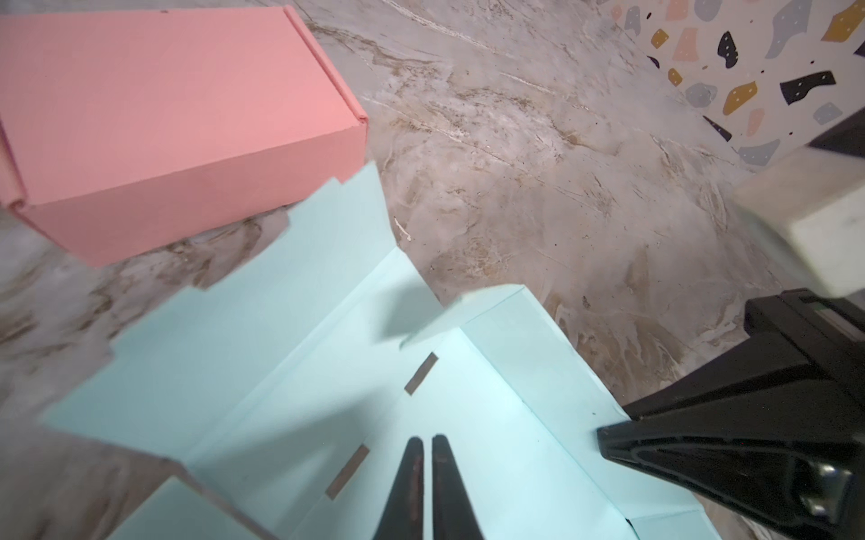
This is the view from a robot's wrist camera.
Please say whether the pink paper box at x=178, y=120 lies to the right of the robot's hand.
No
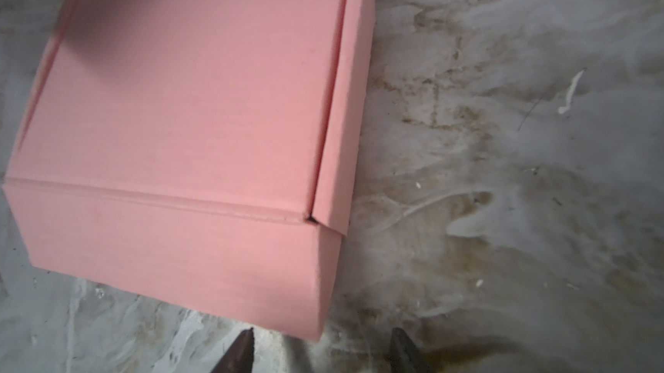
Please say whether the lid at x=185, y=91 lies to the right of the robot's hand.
No
